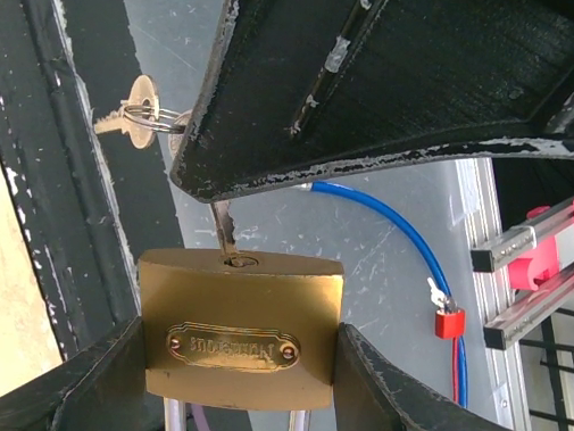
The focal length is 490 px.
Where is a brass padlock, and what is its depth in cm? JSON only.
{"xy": [240, 312], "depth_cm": 13.3}
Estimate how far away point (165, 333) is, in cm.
13.8
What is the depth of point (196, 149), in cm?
11.5
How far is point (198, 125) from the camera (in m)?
0.11
